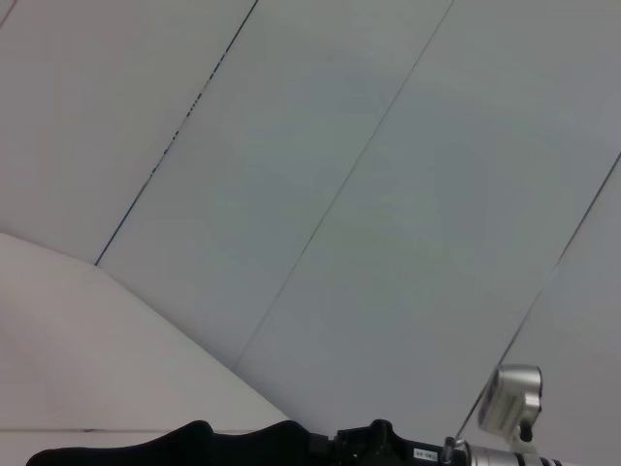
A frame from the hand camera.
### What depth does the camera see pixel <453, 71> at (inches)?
around 39.4 inches

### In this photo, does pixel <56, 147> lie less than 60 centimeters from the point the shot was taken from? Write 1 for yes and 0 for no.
0

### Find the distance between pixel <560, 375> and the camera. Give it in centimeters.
around 82.4 centimeters

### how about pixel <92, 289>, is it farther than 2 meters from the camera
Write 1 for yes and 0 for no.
0

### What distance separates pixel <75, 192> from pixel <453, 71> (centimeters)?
around 69.9 centimeters

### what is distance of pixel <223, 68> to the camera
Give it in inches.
around 46.2 inches

